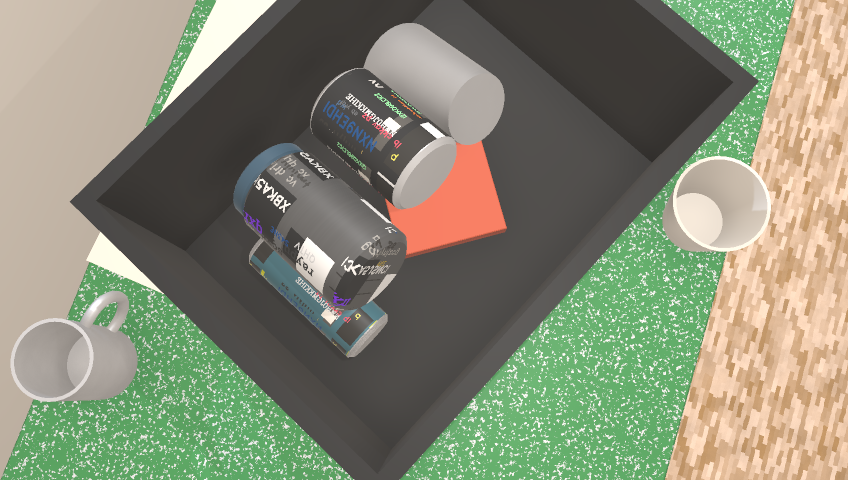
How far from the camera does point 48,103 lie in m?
1.204

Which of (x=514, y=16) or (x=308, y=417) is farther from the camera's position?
(x=514, y=16)

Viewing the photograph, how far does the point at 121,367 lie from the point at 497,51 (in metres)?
0.469

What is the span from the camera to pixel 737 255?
1686 mm

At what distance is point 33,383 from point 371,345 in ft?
0.961

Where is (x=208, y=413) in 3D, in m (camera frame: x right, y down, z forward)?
(-0.202, 0.162, 0.769)

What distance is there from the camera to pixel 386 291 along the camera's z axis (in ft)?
2.575

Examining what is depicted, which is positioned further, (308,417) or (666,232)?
(666,232)

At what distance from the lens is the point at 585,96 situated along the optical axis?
0.800 meters

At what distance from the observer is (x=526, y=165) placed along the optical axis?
0.806m

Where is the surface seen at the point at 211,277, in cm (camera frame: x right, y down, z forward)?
(-20.1, 3.6, 77.8)

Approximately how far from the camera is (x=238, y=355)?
1.835ft

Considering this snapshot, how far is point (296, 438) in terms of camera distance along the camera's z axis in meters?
0.764

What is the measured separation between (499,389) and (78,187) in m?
0.913

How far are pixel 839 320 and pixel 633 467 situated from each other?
3.651 feet

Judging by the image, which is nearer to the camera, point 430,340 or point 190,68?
point 430,340

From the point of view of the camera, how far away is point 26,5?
3.544 ft
